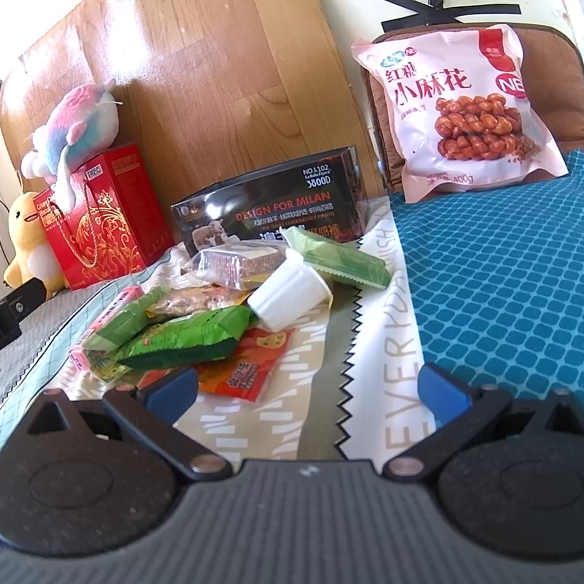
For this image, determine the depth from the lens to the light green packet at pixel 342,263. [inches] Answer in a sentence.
From the viewpoint of this photo, the light green packet at pixel 342,263 is 8.1 inches away.
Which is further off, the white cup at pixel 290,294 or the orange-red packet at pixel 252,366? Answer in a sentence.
Out of the white cup at pixel 290,294 and the orange-red packet at pixel 252,366, the one further from the camera is the white cup.
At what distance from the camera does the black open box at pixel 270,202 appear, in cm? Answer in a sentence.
Measured from the camera, the black open box at pixel 270,202 is 31.5 centimeters away.
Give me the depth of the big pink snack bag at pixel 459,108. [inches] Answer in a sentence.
Along the camera's viewing axis, the big pink snack bag at pixel 459,108 is 11.7 inches out.
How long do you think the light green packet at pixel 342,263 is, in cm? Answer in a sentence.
Physically, the light green packet at pixel 342,263 is about 7.4 centimeters in length.
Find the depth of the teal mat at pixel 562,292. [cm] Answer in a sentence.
Relative to the camera, the teal mat at pixel 562,292 sits at a depth of 15.3 centimeters.
